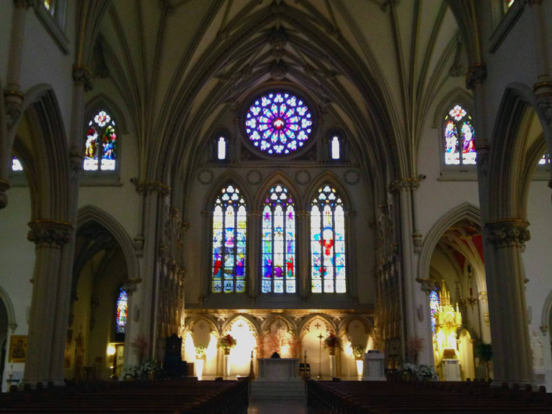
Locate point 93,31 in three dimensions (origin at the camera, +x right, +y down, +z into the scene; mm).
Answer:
(-5029, -4839, 18137)

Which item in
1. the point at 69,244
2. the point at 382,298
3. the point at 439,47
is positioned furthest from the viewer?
the point at 382,298

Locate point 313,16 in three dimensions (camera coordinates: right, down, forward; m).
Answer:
(1.63, -8.37, 28.86)

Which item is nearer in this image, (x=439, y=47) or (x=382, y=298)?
(x=439, y=47)

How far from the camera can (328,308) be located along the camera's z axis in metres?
36.7

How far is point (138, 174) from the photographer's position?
2811 cm

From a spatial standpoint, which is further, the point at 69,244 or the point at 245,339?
the point at 245,339

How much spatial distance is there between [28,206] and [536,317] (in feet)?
71.7

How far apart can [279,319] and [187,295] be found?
210 inches

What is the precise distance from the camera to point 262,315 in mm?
36748

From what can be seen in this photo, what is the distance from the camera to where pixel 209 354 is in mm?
36735

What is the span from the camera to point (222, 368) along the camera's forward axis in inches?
1436

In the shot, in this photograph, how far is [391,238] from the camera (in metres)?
29.9

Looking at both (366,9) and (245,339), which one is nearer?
(366,9)

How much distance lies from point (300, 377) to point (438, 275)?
11.2 meters

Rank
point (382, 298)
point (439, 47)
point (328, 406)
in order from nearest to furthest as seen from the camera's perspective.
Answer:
point (328, 406) → point (439, 47) → point (382, 298)

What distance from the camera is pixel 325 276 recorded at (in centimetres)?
3770

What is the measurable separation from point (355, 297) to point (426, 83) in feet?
46.6

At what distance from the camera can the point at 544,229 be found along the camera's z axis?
2780cm

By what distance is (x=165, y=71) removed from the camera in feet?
89.9

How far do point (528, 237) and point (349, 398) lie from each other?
799 cm

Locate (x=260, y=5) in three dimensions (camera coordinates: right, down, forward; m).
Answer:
(-0.70, -8.88, 29.03)

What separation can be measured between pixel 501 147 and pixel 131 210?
16.5 meters
